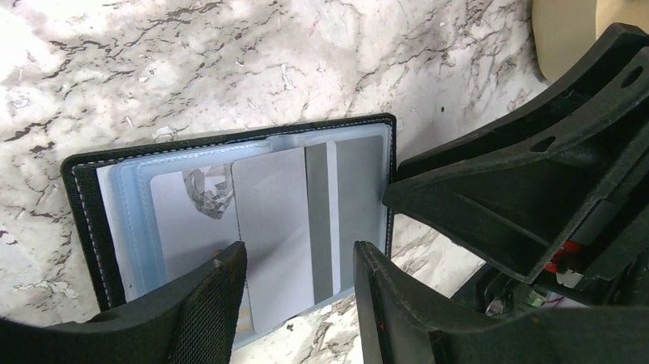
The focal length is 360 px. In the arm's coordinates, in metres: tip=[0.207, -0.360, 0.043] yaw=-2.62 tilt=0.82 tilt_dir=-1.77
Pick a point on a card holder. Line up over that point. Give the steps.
Card holder: at (146, 212)
Spot straight below the gripper: (264, 227)
Offset right in the picture ~ -0.051 m
Offset up in the picture ~ 0.017 m
Picture right, in the arm's axes = (cos(yaw), sin(yaw)) = (cos(-2.62), sin(-2.62)) = (-0.867, -0.498)
Picture up, in the arm's axes = (-sin(yaw), cos(yaw)) = (0.498, -0.867)
Move = offset right * picture right + offset up * picture up = -0.051 * (-0.867, -0.498) + 0.017 * (0.498, -0.867) = (0.053, 0.011) m
Target = tip + move = (0.207, -0.360) + (0.053, 0.011) = (0.260, -0.349) m
Length of the move = sqrt(0.053**2 + 0.011**2) = 0.054 m
Lined up already (within 0.02 m)? 0.054 >= 0.02, so no
